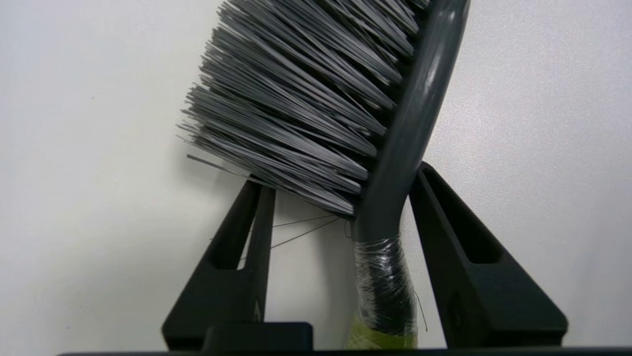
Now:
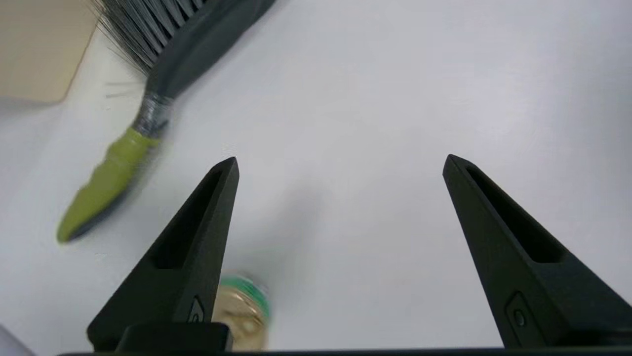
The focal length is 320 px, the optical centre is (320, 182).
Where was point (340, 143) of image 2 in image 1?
out of view
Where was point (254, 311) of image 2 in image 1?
out of view
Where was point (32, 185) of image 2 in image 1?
out of view
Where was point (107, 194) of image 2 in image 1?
out of view
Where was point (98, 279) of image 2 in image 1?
out of view
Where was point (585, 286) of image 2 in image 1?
on the gripper
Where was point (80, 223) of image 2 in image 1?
out of view
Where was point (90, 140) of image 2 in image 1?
out of view
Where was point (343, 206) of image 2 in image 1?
out of view
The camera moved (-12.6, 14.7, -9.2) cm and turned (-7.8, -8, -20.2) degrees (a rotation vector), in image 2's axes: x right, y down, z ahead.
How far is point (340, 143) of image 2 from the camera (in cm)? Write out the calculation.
In image 1: out of view, so can't triangulate
Depth ≈ 24.8 cm
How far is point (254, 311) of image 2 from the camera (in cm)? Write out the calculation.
In image 1: out of view, so can't triangulate
Depth ≈ 22.6 cm
